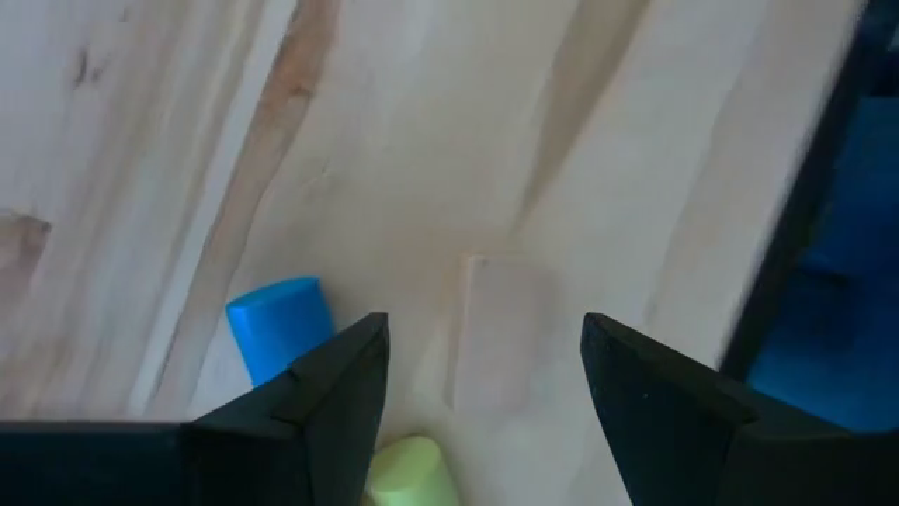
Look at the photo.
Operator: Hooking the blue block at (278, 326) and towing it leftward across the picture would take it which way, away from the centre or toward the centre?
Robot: Away from the centre.
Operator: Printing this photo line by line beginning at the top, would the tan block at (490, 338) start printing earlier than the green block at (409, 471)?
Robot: Yes.
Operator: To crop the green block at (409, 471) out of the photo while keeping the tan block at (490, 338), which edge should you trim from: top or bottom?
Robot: Bottom.
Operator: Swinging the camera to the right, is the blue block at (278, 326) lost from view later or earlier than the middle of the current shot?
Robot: Earlier.
